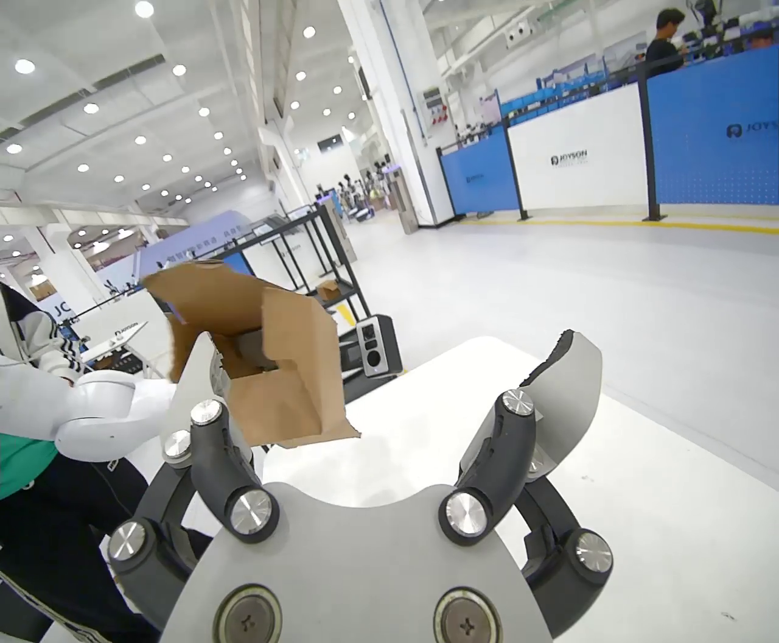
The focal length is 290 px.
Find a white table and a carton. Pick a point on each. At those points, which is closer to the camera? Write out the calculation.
White table: pixel (638, 439), depth ≈ 35.9 cm
Carton: pixel (286, 378), depth ≈ 16.7 cm
Comparison: 16.7 < 35.9
Closer to the camera: carton
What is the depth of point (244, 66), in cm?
410.2
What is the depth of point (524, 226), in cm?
321.9
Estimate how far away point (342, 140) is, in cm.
562.3
